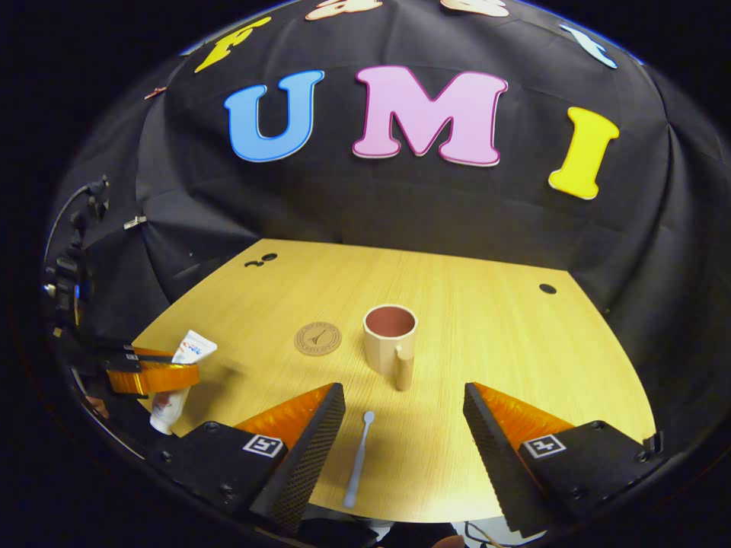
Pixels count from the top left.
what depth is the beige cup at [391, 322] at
That's 36.3 cm.
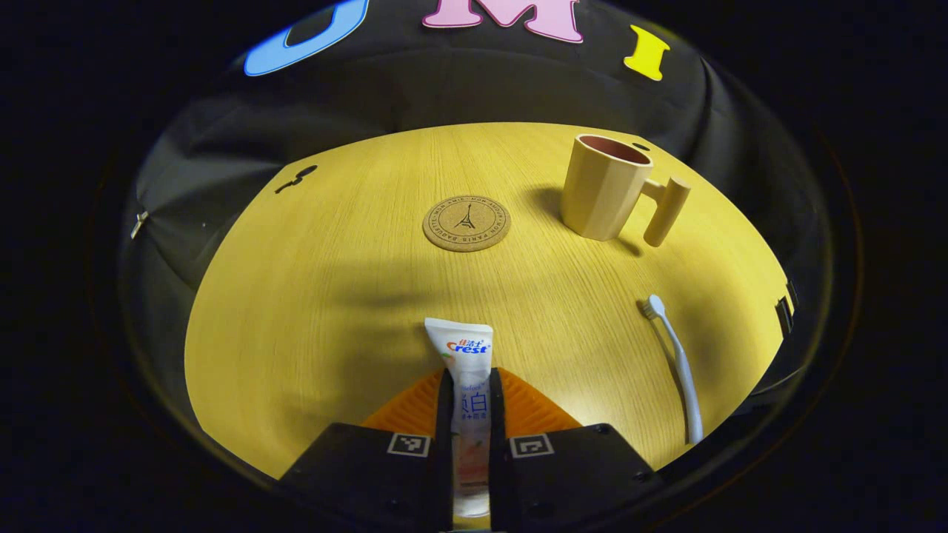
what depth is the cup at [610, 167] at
That's 14.6 cm.
